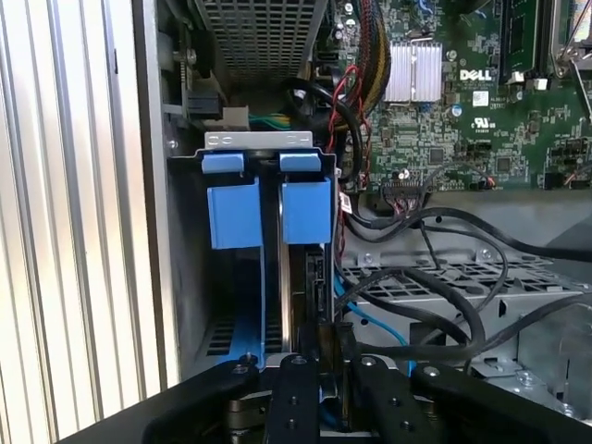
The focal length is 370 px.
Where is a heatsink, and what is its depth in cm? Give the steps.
Pixel: (413, 71)
Endpoints: (412, 101), (414, 41)
Span in pixels = sqrt((414 - 412)^2 + (101 - 41)^2) = 60 px
Actual span: about 4.4 cm
Distance = focal length * actual span / span in pixels = 370 * 4.4 / 60 = 27.1 cm
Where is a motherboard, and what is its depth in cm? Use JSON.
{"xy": [462, 138], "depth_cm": 29.6}
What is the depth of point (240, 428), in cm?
9.6
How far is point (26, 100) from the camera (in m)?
0.28
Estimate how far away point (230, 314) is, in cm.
26.3
